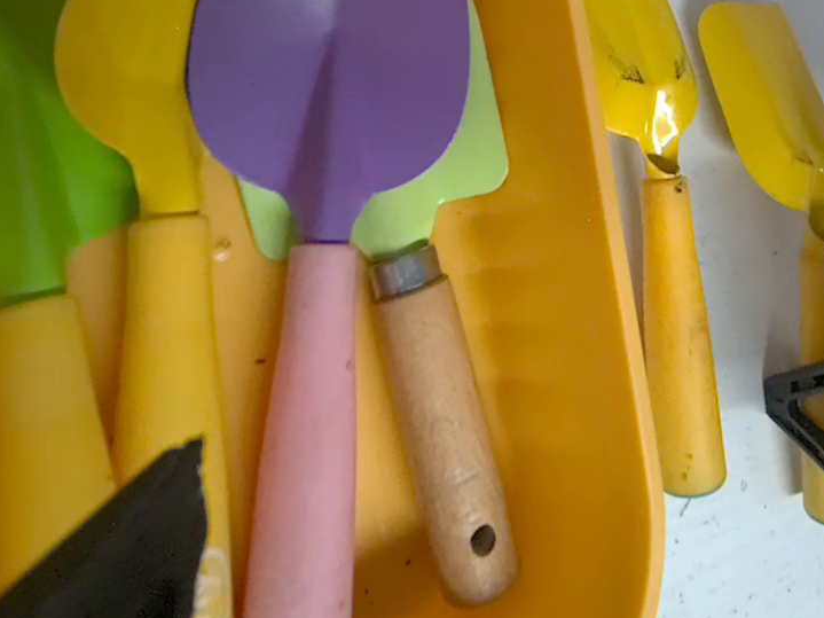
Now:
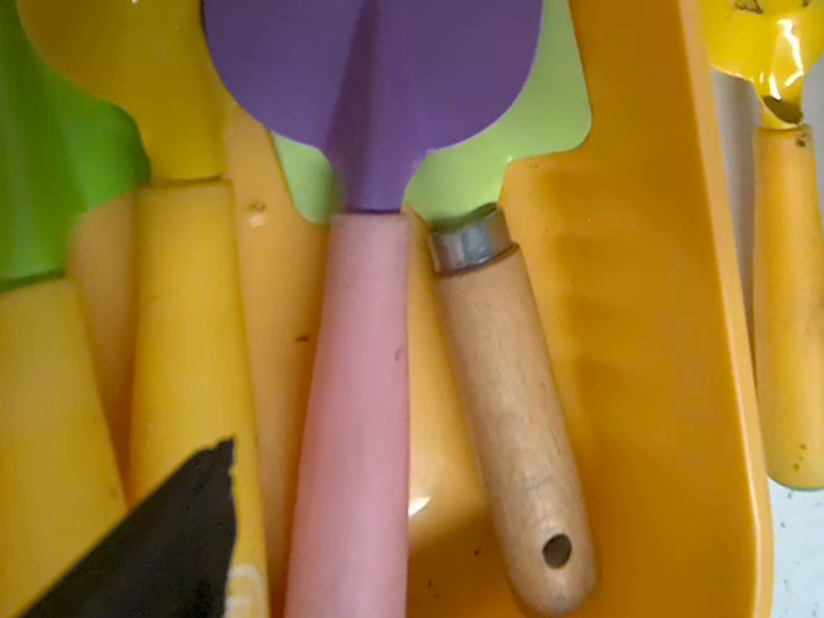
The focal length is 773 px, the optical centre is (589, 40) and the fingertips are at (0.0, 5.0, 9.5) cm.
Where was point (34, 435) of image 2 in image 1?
[38, 427]
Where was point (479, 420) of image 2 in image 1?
[415, 426]
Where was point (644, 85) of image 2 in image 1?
[552, 140]
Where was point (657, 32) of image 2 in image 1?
[563, 97]
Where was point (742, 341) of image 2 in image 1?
[638, 361]
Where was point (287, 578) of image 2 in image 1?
[248, 566]
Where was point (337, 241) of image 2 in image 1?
[296, 269]
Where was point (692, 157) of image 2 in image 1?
[593, 199]
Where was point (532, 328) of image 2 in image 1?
[459, 345]
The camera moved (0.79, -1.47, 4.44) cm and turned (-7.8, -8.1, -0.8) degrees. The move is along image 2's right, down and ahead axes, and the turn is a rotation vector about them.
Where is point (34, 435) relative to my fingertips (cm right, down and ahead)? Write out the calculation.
Match in image 1: (38, 427)
Lens distortion: small
Without the rotation = (38, 427) rotated by (7.8, 8.1, 0.8) degrees = (208, 272)
Disparity in x = 208 - 34 = 174 px
Pixels from centre = 208 - 589 = -381 px
Depth = (focal length × move right - pixels from centre × move ahead) / disparity = (773 × 0.79 - (-381) × 4.44) / 174 = (610.67 - (-1691.64)) / 174 = 2302.31 / 174 = 13.2 cm
Right of the camera ≈ -9.5 cm
Down from the camera ≈ 6.3 cm
From the fingertips = (right, down, depth) - fingertips = (-9.5, 6.3, 13.2) - (0.0, 5.0, 9.5) = (-9.5, 1.3, 3.7) cm
Between the fingers? no
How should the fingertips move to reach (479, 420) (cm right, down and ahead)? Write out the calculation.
Match in image 1: (415, 426)
Lens distortion: small
Without the rotation = (415, 426) rotated by (7.8, 8.1, 0.8) degrees = (529, 294)
Disparity in y = 294 - 420 = -126 px
Pixels from centre = 294 - 40 = 254 px
Depth = (focal length × move down - pixels from centre × move ahead) / disparity = (773 × (-1.47) - 254 × 4.44) / (-126) = (-1136.31 - 1127.76) / (-126) = -2264.07 / (-126) = 18.0 cm
Right of the camera ≈ -2.6 cm
Down from the camera ≈ 8.3 cm
From the fingertips = (right, down, depth) - fingertips = (-2.6, 8.3, 18.0) - (0.0, 5.0, 9.5) = (-2.6, 3.3, 8.5) cm
Between the fingers? no
